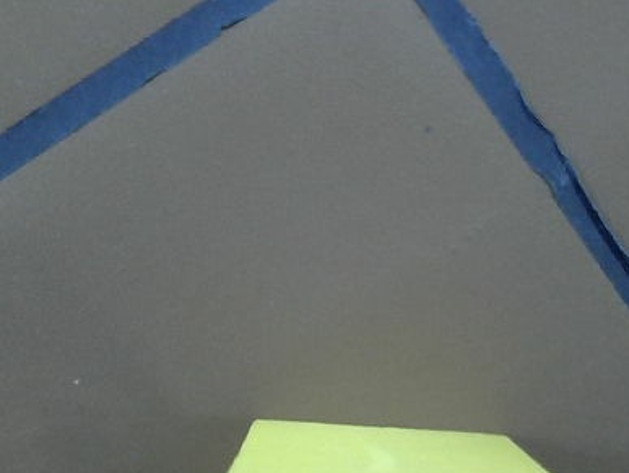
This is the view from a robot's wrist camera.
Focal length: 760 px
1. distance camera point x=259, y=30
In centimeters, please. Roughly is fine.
19 cm.
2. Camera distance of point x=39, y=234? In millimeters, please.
Its depth is about 189 mm.
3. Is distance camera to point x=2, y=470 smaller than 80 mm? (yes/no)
no
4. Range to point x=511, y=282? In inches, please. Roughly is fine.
About 7 in.
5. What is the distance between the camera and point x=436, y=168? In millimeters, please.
Somewhere near 189 mm.
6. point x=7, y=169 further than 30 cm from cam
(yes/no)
no
